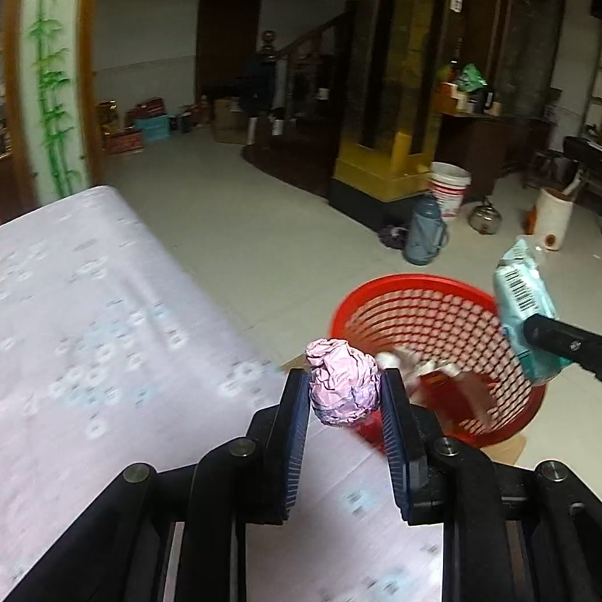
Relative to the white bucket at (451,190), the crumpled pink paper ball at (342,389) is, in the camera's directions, 70.4 cm to the left, 68.2 cm down and 210.6 cm back.
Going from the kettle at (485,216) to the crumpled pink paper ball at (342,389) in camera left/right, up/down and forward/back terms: 96.8 cm to the left, 52.9 cm down and 216.1 cm back.
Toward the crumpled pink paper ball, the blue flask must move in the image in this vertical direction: down.
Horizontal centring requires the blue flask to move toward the left.
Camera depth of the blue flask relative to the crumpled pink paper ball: farther.
